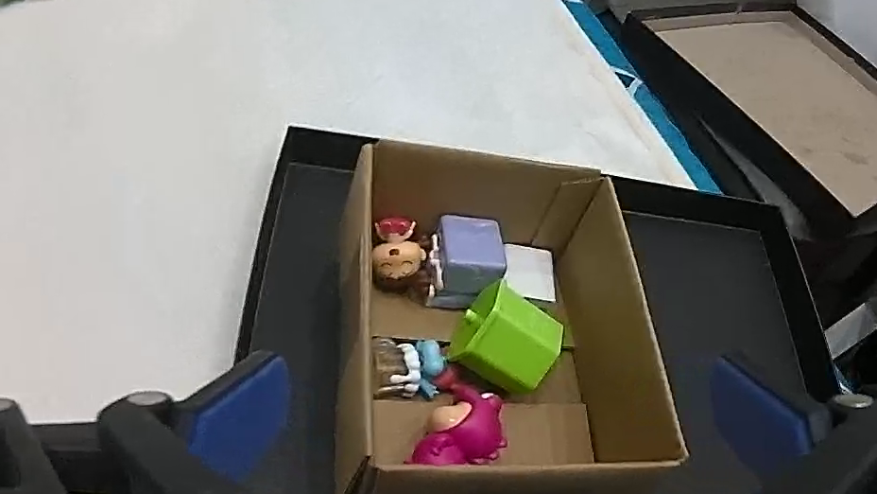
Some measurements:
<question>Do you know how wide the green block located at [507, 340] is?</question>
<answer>The breadth of the green block located at [507, 340] is about 5.9 cm.</answer>
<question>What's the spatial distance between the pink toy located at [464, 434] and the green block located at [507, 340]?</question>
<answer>The straight-line distance between the pink toy located at [464, 434] and the green block located at [507, 340] is 6.0 cm.</answer>
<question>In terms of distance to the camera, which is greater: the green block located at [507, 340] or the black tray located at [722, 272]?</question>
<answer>Comparing how far the green block located at [507, 340] and the black tray located at [722, 272] are from the camera, the farther is the black tray.</answer>
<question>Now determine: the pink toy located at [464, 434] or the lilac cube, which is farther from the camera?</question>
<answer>Between the lilac cube and the pink toy located at [464, 434], the one that lies farther from the camera is the lilac cube.</answer>
